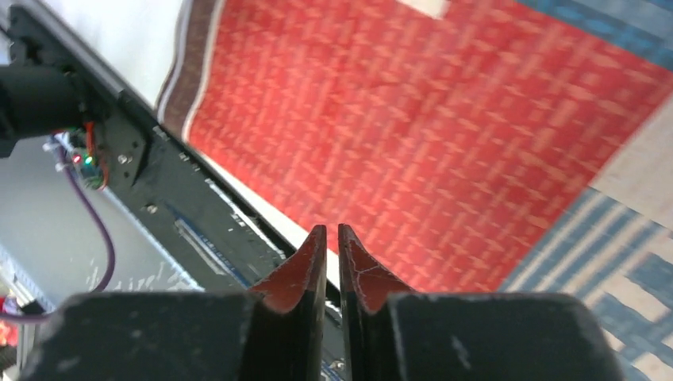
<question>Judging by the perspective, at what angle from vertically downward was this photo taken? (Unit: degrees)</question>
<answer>33</answer>
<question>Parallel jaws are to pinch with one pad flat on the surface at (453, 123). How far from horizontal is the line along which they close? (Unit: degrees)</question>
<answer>88</answer>
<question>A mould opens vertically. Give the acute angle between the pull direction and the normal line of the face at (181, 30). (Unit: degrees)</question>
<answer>0</answer>
